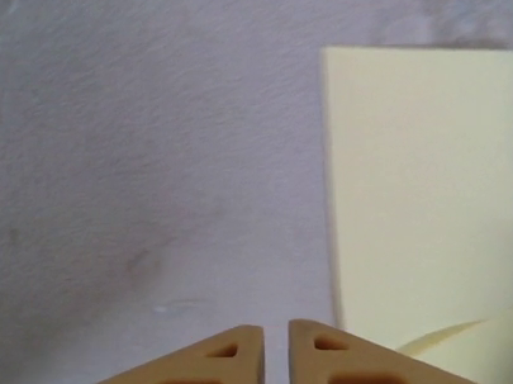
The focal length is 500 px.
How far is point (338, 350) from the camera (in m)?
0.080
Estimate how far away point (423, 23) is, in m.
0.160
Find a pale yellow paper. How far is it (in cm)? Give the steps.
Pixel: (421, 124)
Opposite edges: (421, 50), (421, 336)
Span in pixels = 336 − 50 = 286 px
Real span ≈ 9.5 cm
Distance from the camera = focal length × real span / span in pixels = 500 × 9.5 / 286 = 16.6 cm
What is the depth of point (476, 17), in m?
0.177
